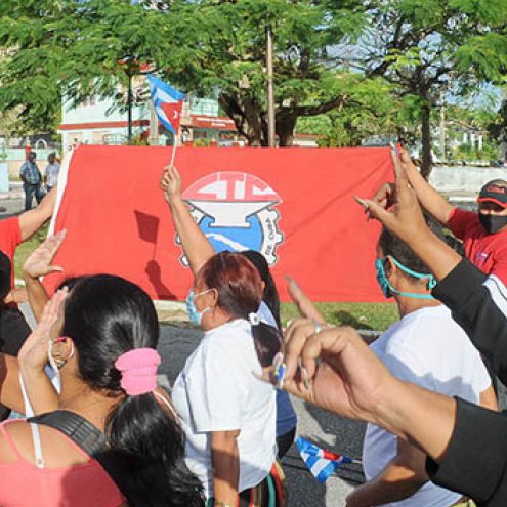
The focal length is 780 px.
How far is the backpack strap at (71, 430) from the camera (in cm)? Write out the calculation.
Edge pixels: (27, 417), (98, 455)
Actual span ≈ 22.6 cm
Apparent span = √((98 − 27)² + (455 − 417)²) = 81 px
Distance = focal length × actual span ÷ apparent span = 780 × 22.6 ÷ 81 = 217.6 cm
